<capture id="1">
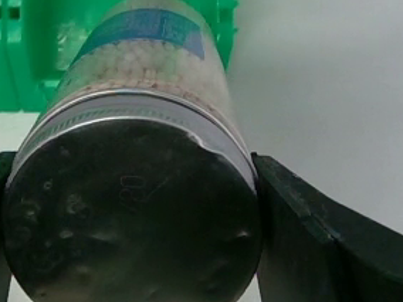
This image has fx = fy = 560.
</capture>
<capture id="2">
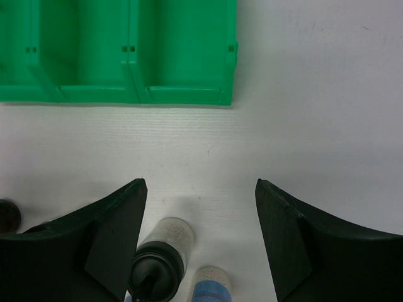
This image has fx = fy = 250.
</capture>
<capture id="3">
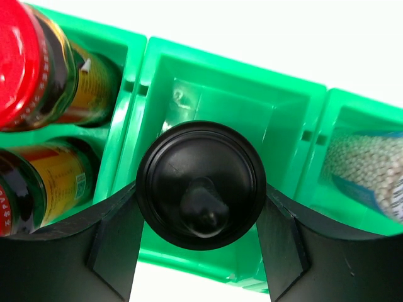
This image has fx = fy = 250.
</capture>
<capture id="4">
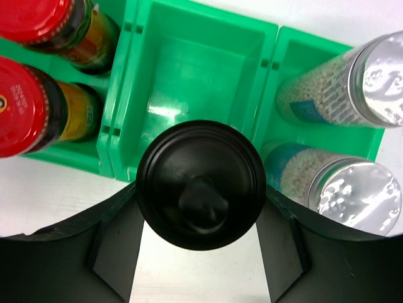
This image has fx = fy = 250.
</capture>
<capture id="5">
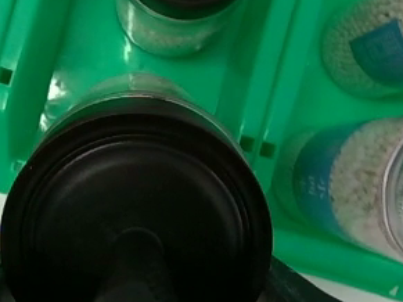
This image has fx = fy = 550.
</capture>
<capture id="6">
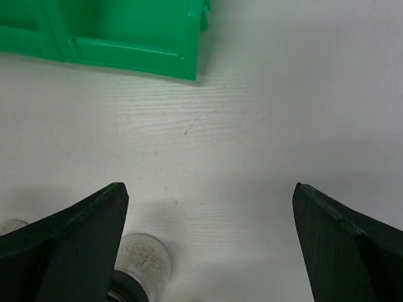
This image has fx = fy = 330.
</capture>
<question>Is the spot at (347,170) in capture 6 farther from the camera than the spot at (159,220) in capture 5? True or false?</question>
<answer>True</answer>
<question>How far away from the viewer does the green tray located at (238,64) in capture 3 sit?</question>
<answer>Roughly 6.3 inches</answer>
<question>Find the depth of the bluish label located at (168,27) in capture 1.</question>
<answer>Roughly 6.6 inches</answer>
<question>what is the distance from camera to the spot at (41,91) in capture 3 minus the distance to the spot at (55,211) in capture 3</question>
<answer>Roughly -2.1 inches</answer>
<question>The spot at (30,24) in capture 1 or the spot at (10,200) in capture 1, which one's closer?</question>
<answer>The spot at (10,200) in capture 1</answer>
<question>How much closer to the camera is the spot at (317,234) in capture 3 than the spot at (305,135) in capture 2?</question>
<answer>10.8 inches</answer>
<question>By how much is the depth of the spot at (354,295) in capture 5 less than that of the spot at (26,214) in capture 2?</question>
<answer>2.1 inches</answer>
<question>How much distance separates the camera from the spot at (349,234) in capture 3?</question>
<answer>Roughly 2.5 inches</answer>
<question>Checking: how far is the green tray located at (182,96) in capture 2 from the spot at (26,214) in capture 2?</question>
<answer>Roughly 12.4 inches</answer>
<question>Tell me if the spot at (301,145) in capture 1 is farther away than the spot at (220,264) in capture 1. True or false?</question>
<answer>True</answer>
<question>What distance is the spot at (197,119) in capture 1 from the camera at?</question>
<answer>Roughly 4.6 inches</answer>
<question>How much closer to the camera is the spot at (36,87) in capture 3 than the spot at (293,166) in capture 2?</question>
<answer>9.3 inches</answer>
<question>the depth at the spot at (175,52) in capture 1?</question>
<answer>Roughly 5.9 inches</answer>
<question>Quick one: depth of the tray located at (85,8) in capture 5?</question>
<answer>Roughly 12.3 inches</answer>
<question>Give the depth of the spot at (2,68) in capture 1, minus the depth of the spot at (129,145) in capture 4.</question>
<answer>1.8 inches</answer>
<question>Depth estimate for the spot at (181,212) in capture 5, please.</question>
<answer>Roughly 4.5 inches</answer>
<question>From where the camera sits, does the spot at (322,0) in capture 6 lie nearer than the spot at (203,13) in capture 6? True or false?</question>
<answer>False</answer>
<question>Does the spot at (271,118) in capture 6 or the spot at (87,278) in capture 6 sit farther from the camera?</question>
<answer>The spot at (271,118) in capture 6</answer>
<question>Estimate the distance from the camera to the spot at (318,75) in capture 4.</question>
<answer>Roughly 7.9 inches</answer>
